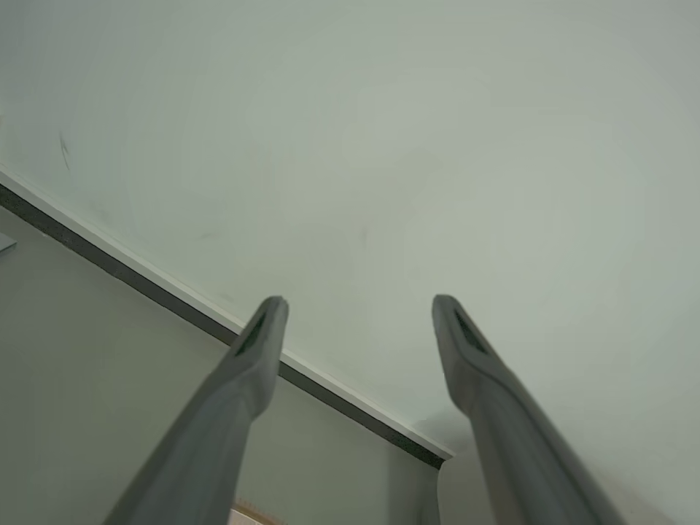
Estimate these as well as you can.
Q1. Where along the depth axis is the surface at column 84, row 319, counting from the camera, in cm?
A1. 58.7

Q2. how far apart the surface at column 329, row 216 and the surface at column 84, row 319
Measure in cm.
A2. 44.8

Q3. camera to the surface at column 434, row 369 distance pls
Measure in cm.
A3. 74.0

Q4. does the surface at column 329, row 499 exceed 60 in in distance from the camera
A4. No.

